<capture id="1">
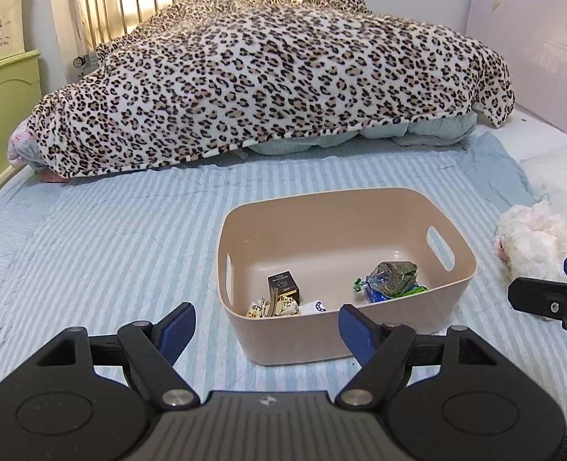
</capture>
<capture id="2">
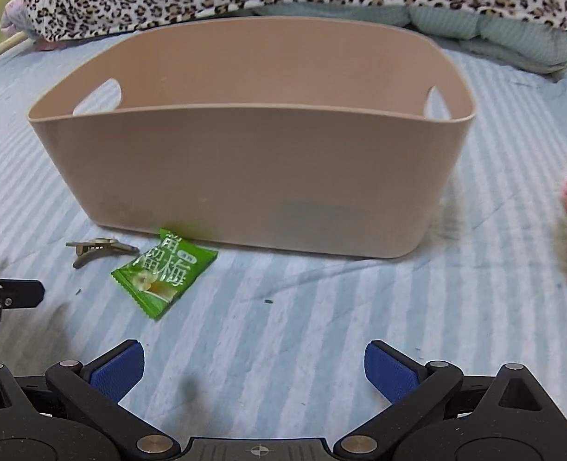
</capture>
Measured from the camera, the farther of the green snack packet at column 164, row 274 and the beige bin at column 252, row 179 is the green snack packet.
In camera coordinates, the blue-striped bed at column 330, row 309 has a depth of 208 mm.
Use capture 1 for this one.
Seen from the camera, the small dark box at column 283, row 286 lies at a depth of 410 mm.
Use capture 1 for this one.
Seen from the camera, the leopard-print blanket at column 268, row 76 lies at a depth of 629 mm.
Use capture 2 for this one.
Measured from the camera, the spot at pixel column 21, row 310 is 207 mm away.
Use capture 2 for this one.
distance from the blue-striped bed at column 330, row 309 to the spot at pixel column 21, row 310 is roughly 232 mm
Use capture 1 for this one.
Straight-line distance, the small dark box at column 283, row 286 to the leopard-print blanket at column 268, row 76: 481 mm.
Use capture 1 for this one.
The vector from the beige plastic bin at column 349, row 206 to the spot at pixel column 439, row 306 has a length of 203 mm.
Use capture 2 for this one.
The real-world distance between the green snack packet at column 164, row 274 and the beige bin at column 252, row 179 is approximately 89 mm.
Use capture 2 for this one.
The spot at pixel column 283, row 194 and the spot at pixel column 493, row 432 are 158 mm apart.
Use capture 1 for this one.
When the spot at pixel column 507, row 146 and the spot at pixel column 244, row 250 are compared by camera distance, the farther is the spot at pixel column 507, row 146.
